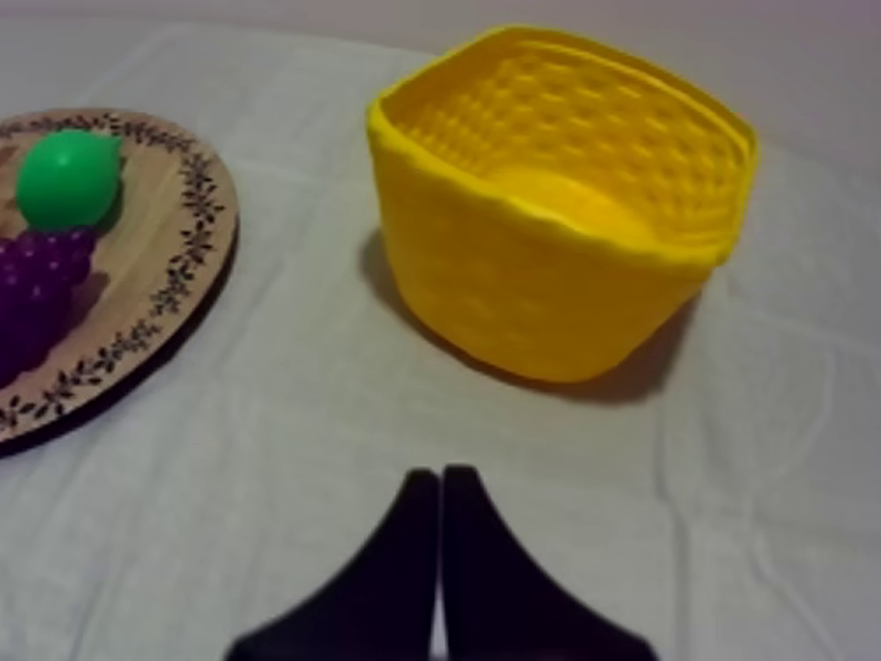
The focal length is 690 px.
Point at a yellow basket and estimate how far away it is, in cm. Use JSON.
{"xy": [565, 166], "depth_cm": 47.2}
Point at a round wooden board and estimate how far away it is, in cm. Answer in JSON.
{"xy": [162, 250], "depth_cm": 35.2}
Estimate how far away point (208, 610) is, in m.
0.236
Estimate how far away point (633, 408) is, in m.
0.349
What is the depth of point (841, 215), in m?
0.547
